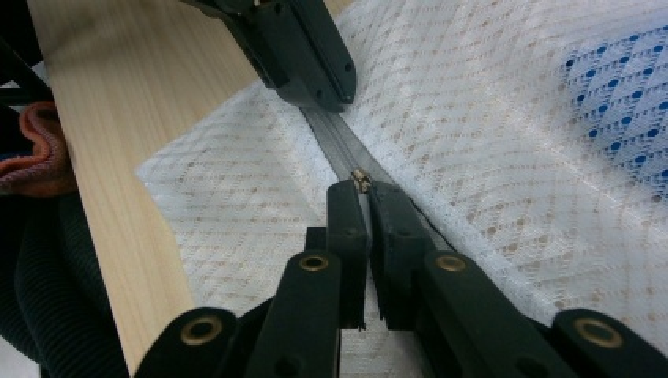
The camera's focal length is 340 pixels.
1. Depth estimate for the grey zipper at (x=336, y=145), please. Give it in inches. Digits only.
4.8
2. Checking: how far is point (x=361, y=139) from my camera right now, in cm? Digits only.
12.1
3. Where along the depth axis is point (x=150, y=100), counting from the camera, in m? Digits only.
0.163
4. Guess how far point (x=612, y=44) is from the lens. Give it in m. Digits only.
0.099
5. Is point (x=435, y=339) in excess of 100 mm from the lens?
no
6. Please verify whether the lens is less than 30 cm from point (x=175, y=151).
yes
